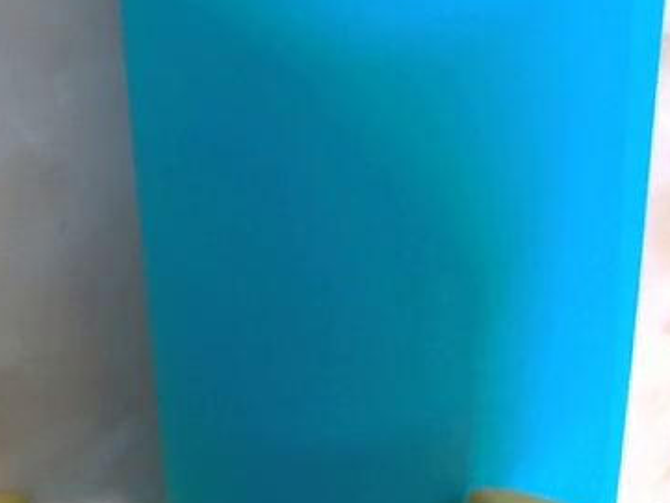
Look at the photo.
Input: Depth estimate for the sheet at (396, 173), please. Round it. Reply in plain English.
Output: The sheet at (396, 173) appears at a camera distance of 9 cm.
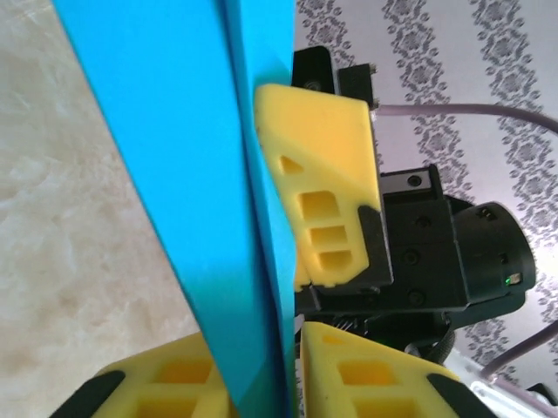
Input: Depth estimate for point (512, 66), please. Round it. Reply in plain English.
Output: Point (512, 66) appears at a camera distance of 56 cm.
